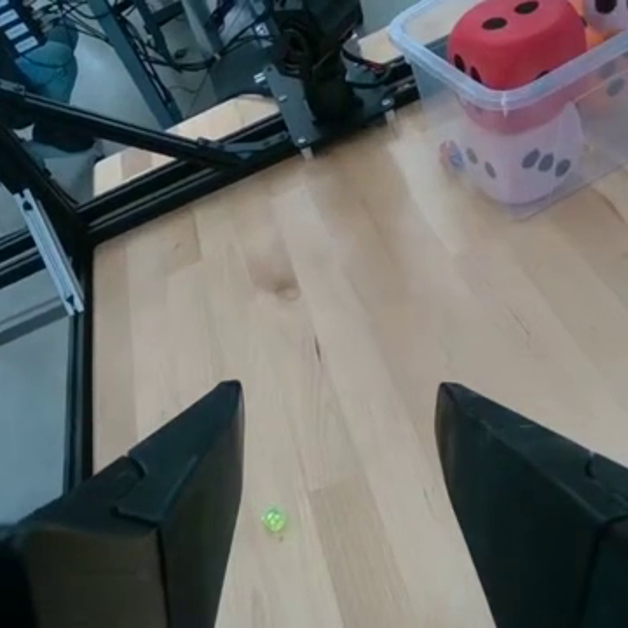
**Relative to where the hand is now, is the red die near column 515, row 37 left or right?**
right

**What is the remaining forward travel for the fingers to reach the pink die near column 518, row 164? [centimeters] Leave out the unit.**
39.9

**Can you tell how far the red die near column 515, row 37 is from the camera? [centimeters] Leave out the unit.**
41.1

